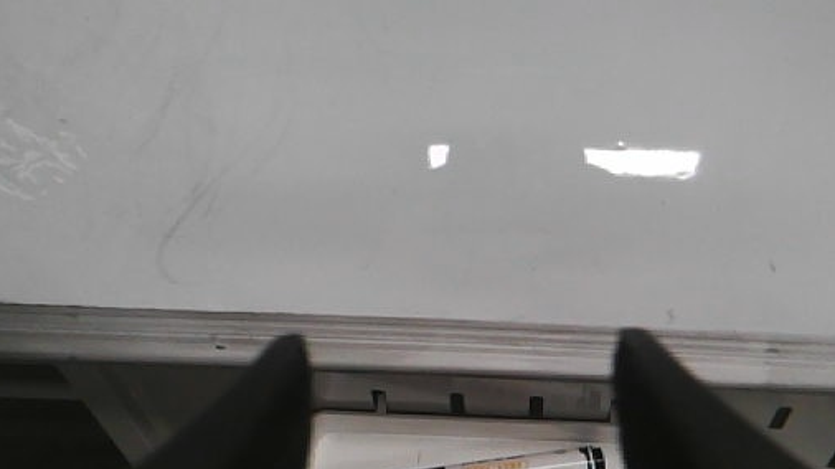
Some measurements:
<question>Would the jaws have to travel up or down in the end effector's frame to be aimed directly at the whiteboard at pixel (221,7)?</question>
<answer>Up.</answer>
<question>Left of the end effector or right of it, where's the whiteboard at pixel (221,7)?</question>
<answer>left</answer>
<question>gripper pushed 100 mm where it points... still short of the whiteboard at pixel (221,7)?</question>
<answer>Yes.</answer>
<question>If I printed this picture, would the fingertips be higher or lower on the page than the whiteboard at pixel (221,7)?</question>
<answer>Lower.</answer>
